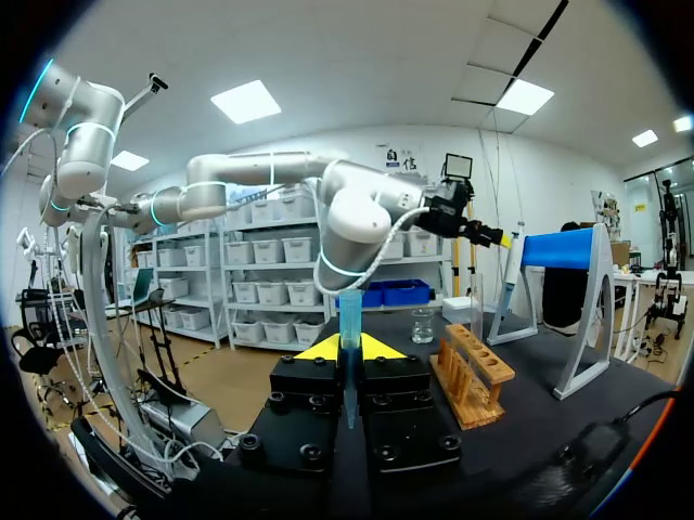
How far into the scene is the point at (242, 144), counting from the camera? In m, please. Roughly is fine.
2.75
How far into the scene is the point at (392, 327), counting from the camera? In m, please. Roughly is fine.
0.73
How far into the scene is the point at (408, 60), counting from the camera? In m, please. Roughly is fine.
1.43
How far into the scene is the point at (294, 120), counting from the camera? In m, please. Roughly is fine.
2.39
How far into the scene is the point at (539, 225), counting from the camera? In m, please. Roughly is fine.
2.33
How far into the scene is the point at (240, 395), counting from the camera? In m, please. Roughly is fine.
1.32
